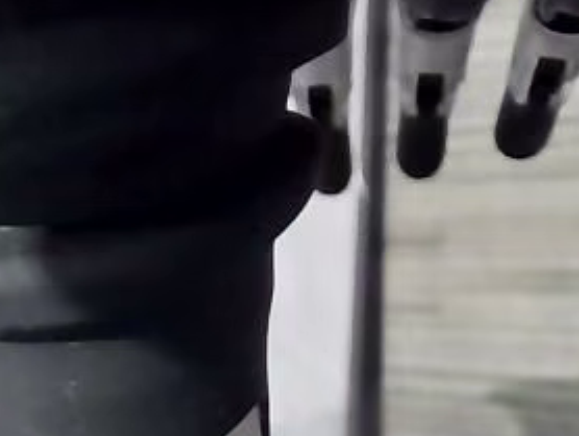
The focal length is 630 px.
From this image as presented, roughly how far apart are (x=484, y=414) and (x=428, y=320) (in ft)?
0.348

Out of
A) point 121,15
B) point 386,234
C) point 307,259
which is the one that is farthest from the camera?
point 386,234

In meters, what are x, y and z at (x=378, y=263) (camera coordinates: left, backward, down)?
(-0.095, -0.667, 0.049)

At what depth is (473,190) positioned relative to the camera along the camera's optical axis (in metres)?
0.621

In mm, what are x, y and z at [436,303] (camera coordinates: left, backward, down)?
(-149, -624, 87)

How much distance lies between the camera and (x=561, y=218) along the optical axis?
22.30 inches

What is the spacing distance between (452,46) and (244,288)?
0.096 m

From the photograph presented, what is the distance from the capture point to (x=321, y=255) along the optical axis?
0.590 metres

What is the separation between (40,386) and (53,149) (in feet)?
0.082

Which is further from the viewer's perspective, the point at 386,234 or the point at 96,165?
the point at 386,234

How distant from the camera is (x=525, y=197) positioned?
1.932ft

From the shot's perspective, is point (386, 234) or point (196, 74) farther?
point (386, 234)

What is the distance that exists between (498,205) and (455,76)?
479 millimetres

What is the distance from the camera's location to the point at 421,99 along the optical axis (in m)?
0.161

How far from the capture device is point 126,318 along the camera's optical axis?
0.201 ft

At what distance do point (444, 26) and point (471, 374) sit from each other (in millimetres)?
517

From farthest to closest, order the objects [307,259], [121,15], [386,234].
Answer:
[386,234], [307,259], [121,15]

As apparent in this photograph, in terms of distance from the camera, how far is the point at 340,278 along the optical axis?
0.621m

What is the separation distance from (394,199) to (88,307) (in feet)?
2.061

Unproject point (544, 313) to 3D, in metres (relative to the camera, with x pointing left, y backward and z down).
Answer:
(-0.237, -0.561, 0.089)

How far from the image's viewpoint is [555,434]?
536 mm

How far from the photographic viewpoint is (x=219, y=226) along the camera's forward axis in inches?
2.47

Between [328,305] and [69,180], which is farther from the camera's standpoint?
[328,305]
